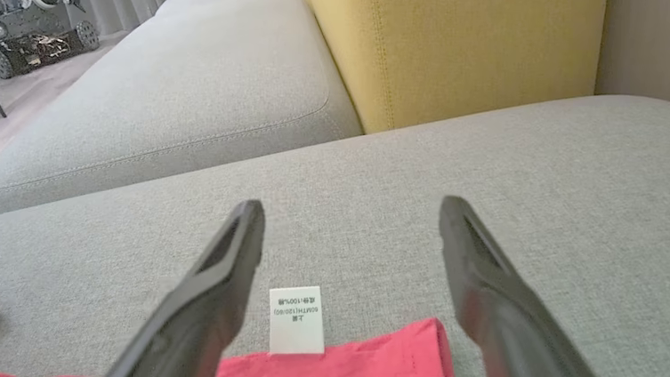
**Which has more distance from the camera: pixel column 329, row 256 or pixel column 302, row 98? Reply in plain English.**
Pixel column 302, row 98, I'd say.

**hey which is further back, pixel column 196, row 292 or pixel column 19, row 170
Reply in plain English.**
Pixel column 19, row 170 is deeper.

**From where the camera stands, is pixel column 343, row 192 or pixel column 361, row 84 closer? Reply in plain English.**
Pixel column 343, row 192, by the look of it.

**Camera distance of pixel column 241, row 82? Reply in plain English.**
It's roughly 664 millimeters from the lens.

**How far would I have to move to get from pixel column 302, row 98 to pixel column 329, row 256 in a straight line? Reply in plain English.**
Roughly 399 millimeters in a straight line.

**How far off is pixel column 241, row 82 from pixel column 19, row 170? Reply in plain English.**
Just about 326 millimeters.

